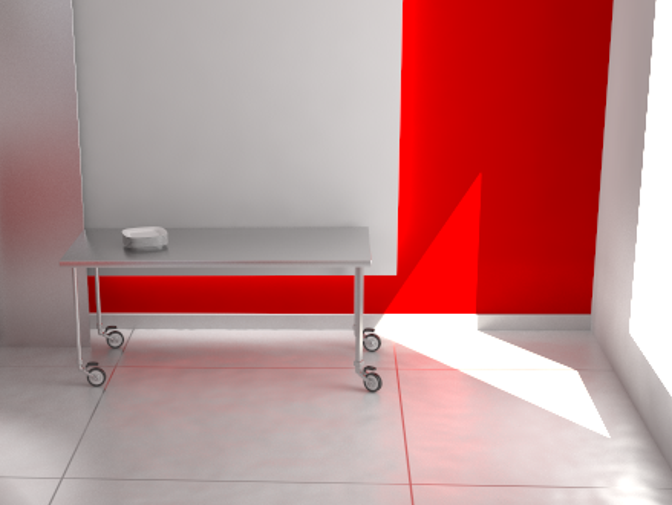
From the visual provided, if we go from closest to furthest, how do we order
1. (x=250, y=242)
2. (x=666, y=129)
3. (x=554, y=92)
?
(x=666, y=129) → (x=250, y=242) → (x=554, y=92)

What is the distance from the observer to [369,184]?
7387 mm

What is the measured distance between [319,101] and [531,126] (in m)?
1.19

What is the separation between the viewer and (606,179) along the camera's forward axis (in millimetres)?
7517

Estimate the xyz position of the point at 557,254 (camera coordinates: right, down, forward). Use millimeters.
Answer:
(1222, 22, 7792)

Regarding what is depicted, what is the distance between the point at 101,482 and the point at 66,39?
2.57m

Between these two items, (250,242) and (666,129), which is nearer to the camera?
(666,129)

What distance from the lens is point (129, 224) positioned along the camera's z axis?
744cm

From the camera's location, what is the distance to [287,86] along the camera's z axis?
7.26 m

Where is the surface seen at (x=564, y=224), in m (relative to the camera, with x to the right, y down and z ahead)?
(1.25, -0.15, 7.75)

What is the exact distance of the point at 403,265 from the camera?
781 cm

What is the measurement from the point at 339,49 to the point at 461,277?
151cm

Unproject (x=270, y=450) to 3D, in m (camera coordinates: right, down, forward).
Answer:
(-0.29, 0.89, 6.10)

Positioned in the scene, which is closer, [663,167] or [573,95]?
[663,167]

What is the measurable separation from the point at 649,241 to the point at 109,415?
2.72 m

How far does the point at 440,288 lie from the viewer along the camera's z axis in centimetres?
784

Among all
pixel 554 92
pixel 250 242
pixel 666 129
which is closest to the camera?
pixel 666 129

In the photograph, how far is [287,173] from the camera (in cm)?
737

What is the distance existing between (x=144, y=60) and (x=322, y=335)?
184cm

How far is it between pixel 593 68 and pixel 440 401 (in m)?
2.06

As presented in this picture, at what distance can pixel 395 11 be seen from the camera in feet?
23.5

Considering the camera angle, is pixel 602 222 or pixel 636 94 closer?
pixel 636 94

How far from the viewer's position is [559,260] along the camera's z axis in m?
7.80
